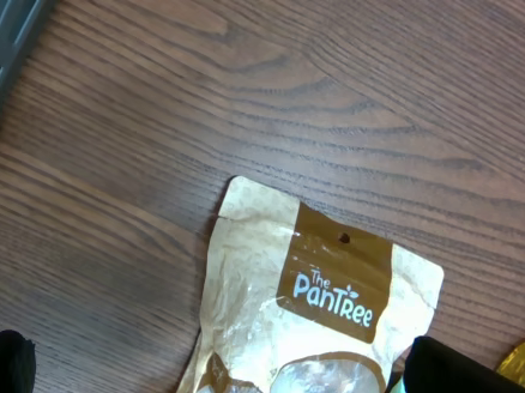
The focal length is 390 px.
Operator question: is the tan Pantree pouch on the right of the gripper? yes
Robot self-check: advance 9.7 inches in gripper direction; still short of the tan Pantree pouch? no
